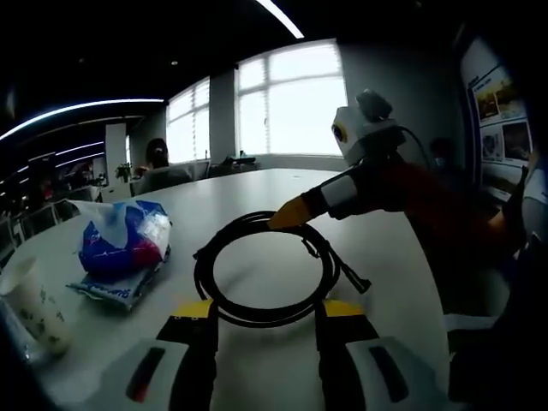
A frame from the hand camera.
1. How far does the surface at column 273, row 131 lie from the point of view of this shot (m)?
That's 2.45 metres.
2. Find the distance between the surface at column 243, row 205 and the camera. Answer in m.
Roughly 0.49 metres.
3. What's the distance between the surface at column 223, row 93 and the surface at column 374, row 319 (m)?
Approximately 3.56 metres.
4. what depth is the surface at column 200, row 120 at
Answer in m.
Its depth is about 3.22 metres.
